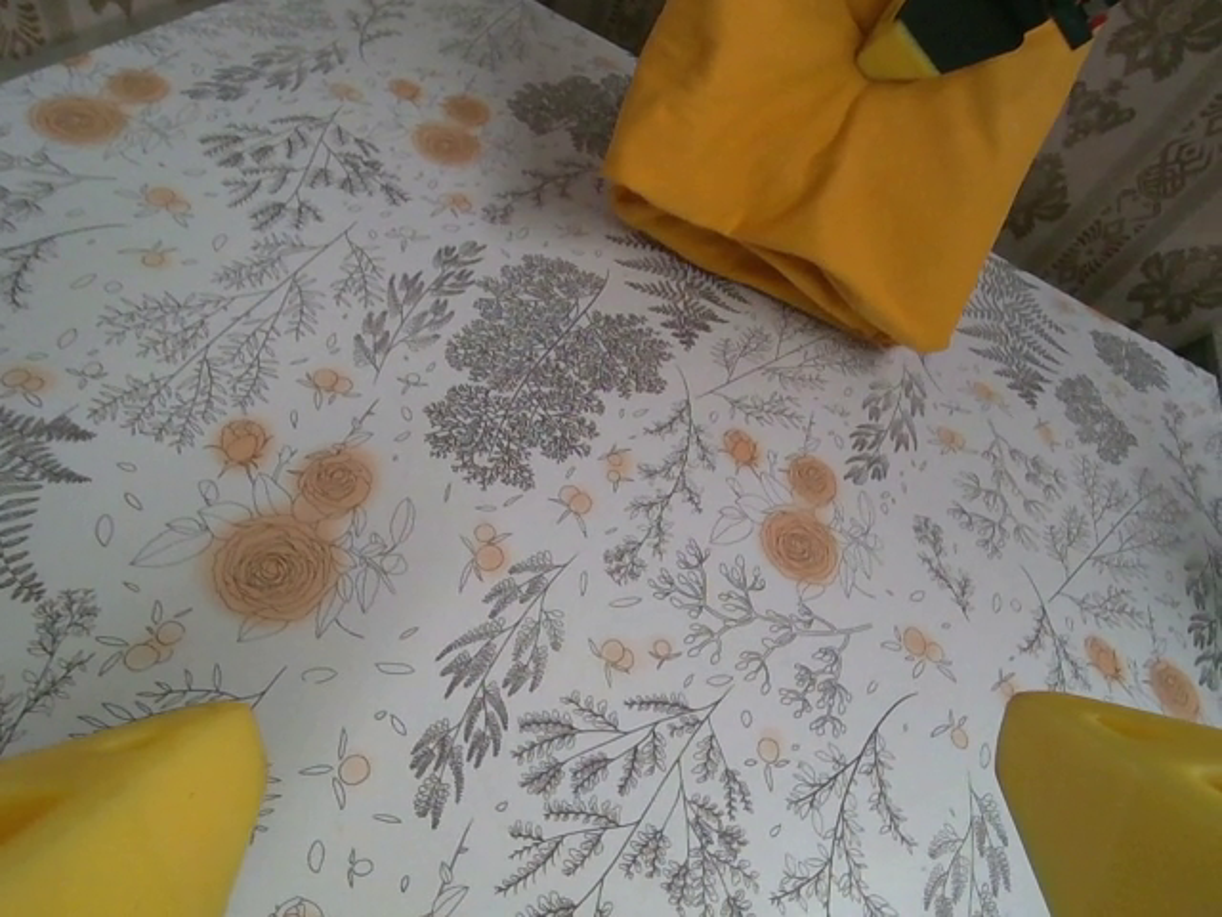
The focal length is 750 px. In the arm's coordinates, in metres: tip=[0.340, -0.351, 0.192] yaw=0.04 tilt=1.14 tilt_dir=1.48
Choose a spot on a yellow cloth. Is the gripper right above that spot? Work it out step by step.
Yellow cloth: pixel (850, 195)
Where the gripper would land: (476, 914)
Offset right in the image ≈ 0.143 m
Offset up in the image ≈ 0.304 m
Image right, in the arm's axes = (cos(yaw), sin(yaw)) = (cos(0.04), sin(0.04)) = (0.999, 0.040)
Image up, in the arm's axes = (-sin(yaw), cos(yaw)) = (-0.040, 0.999)
Move = offset right × image right + offset up × image up = 0.143 × (0.999, 0.040) + 0.304 × (-0.040, 0.999) = (0.131, 0.309) m
Goal = tip + move = (0.340, -0.351) + (0.131, 0.309) = (0.471, -0.042) m
Distance to move = √(0.131² + 0.309²) = 0.336 m
Lined up (within 0.02 m)? 0.336 ≥ 0.02, so no
